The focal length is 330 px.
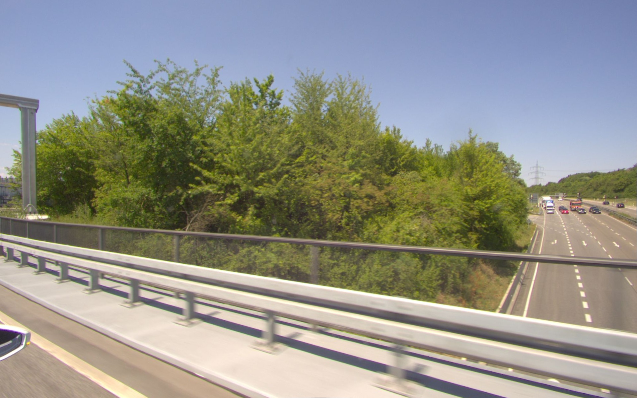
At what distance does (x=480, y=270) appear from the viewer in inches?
1015

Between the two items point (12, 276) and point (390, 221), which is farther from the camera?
point (390, 221)

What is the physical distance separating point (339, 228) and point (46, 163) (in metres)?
20.0

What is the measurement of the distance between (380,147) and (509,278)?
15035 millimetres

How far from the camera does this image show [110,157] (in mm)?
19434

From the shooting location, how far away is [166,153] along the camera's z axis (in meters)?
16.2

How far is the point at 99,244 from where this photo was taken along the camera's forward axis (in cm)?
634

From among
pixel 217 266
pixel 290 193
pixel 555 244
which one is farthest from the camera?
pixel 555 244

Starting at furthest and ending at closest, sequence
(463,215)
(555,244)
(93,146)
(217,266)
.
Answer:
(555,244), (463,215), (93,146), (217,266)

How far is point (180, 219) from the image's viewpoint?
57.3 ft

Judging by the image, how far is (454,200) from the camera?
936 inches

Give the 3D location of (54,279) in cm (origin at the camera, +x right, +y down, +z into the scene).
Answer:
(-509, 139, 628)

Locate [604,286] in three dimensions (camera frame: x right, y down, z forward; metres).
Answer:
(24.54, 6.74, 27.98)

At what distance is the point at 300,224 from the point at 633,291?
2777cm

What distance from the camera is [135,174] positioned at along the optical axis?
67.1 feet

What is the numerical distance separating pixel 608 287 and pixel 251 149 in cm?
3179

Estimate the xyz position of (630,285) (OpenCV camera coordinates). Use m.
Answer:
(26.75, 6.66, 27.99)

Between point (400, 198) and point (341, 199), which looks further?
point (400, 198)

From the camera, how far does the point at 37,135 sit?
20782 millimetres

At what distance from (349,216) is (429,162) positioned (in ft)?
68.1

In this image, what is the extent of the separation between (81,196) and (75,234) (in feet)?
68.0

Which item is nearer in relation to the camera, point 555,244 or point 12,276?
point 12,276

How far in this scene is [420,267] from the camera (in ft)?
61.2
